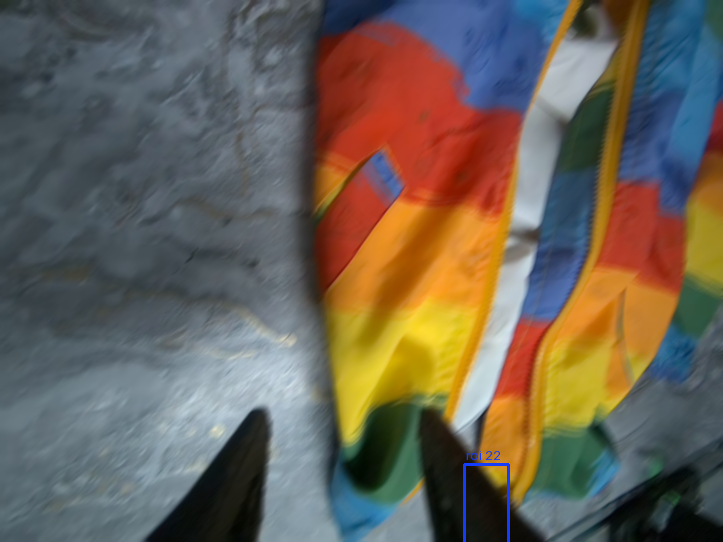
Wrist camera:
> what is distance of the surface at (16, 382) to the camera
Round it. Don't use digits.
four inches
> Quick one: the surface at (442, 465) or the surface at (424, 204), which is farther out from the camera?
the surface at (424, 204)
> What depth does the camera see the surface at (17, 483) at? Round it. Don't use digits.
five inches
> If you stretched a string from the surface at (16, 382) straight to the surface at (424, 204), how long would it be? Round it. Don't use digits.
eight inches
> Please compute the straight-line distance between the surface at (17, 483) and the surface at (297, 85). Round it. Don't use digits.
eight inches
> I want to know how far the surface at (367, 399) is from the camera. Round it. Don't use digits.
six inches
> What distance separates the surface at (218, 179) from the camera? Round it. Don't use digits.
six inches
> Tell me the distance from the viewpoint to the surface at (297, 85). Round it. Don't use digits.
six inches
